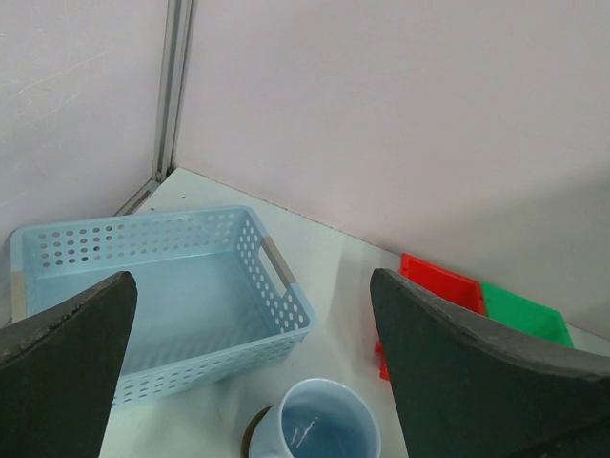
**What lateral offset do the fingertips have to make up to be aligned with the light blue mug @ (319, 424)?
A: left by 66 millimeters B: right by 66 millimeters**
B: right by 66 millimeters

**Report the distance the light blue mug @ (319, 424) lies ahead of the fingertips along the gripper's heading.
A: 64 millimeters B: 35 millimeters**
B: 35 millimeters

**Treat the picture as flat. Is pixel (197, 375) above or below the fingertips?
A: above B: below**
B: below

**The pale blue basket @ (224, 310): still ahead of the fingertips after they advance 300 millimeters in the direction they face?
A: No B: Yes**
A: No

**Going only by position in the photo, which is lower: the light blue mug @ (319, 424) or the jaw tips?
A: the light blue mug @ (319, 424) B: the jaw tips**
A: the light blue mug @ (319, 424)

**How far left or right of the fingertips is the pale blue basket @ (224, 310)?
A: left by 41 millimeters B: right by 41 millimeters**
A: left by 41 millimeters

